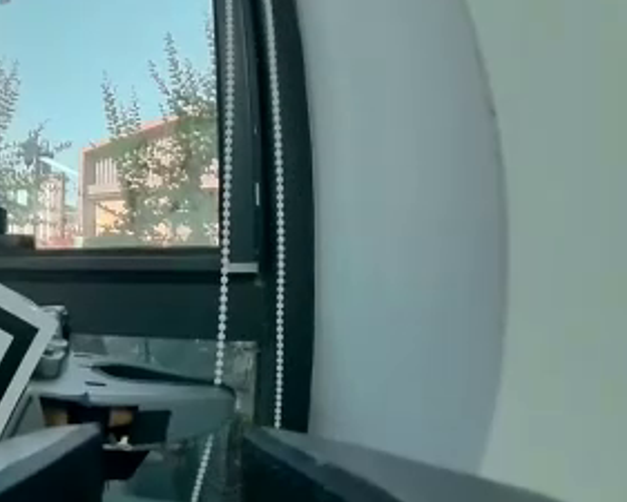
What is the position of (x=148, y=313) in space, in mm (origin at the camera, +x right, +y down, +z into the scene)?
(-170, 67, 322)

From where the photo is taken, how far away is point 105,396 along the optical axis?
0.418 ft

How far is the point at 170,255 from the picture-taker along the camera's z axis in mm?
321

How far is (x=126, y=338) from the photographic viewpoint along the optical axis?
34.0 cm

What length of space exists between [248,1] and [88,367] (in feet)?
1.37

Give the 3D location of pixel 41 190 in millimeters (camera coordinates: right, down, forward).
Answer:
(-340, -86, 334)

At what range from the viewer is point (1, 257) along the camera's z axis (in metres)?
0.27

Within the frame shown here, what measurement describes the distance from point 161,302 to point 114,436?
0.21 m

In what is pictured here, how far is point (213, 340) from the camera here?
34.3cm

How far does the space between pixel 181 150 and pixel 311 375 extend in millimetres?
287

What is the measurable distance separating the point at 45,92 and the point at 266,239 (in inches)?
14.41

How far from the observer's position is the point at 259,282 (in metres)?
0.35

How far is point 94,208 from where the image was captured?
34.9 centimetres

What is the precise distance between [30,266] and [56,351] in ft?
0.79

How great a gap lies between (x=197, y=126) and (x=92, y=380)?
323 millimetres

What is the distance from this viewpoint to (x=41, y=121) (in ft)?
1.10

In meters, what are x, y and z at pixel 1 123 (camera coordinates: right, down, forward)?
(-0.417, -0.196, 0.321)

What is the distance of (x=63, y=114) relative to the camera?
0.34m
